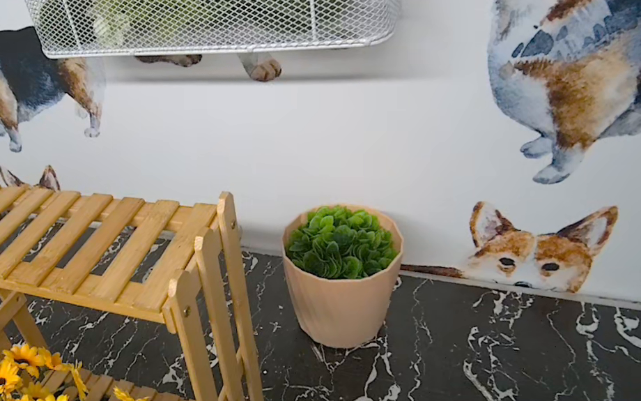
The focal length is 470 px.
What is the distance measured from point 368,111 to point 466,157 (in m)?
0.127

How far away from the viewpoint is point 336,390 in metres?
0.536

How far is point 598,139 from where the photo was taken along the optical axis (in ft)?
1.946

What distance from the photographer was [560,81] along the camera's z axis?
56.9 centimetres

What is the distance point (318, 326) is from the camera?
559 mm

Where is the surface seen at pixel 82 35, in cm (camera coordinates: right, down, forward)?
(-26.7, -17.3, 49.1)

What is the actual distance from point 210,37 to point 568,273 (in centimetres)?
52.5

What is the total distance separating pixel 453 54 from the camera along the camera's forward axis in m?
0.570

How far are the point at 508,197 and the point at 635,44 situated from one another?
0.181 meters

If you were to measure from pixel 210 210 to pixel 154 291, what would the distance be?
0.079 metres

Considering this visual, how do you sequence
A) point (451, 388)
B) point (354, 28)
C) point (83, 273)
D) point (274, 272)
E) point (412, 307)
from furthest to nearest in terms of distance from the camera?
point (274, 272) → point (412, 307) → point (451, 388) → point (354, 28) → point (83, 273)

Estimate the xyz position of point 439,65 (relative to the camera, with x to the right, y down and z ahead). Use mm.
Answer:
(122, -136, 578)

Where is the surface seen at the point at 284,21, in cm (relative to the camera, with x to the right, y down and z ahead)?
(-3.9, -15.4, 45.3)

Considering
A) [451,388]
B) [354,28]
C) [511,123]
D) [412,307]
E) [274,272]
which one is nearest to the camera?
[354,28]

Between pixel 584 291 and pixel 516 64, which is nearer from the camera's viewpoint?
pixel 516 64

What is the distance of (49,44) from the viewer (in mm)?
508

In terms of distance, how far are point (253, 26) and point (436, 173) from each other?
0.302m

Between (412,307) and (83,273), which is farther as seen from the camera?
(412,307)

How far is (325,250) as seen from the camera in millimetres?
547

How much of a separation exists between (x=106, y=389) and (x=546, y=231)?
56.9 centimetres

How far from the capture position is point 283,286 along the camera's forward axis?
66.7cm

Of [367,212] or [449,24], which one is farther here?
[367,212]

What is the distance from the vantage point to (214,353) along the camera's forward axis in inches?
22.64
